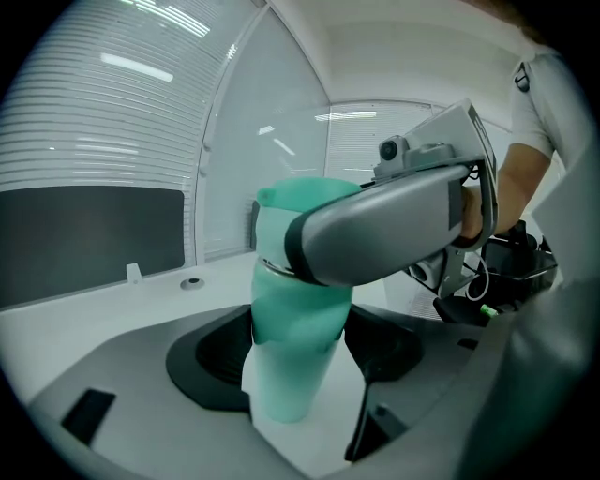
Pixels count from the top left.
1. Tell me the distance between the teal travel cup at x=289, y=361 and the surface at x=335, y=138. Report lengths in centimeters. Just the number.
181.1
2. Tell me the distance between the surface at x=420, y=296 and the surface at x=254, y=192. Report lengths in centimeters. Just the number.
173.9
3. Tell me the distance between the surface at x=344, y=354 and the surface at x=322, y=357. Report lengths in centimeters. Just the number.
18.4
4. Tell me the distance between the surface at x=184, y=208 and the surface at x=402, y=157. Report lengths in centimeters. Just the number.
54.1
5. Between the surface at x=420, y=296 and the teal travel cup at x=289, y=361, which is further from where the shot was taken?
surface at x=420, y=296
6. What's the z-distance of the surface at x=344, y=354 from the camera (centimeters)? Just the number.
18.7
